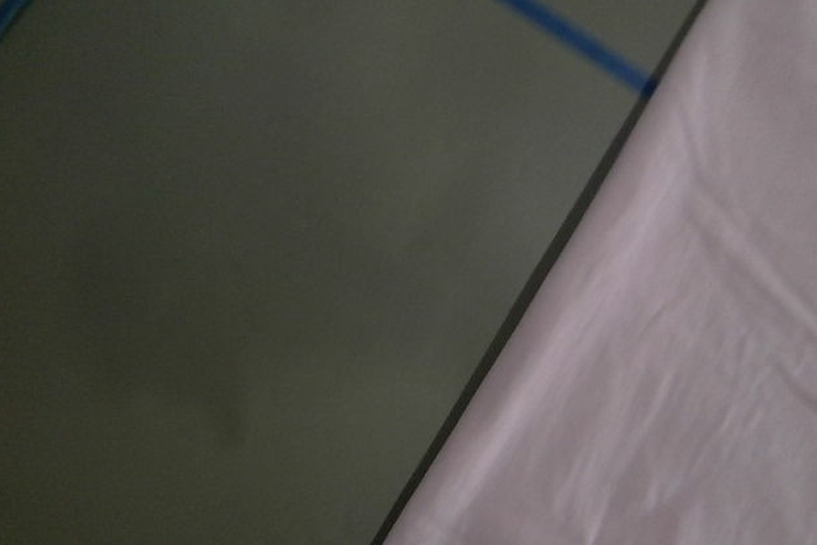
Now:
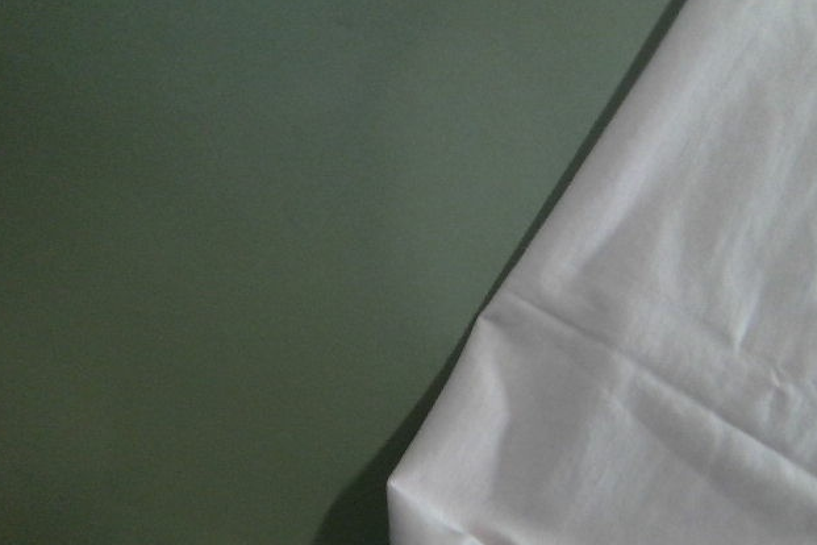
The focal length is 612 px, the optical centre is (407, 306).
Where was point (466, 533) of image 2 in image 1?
out of view
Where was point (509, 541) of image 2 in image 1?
out of view
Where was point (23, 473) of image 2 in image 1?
out of view
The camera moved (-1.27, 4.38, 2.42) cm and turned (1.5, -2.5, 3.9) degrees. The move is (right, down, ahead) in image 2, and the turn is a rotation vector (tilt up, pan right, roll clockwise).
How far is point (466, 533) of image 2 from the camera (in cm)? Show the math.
In image 1: out of view, so can't triangulate
Depth ~ 17.0 cm
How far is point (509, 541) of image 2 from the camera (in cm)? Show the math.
In image 1: out of view, so can't triangulate
Depth ~ 17.3 cm
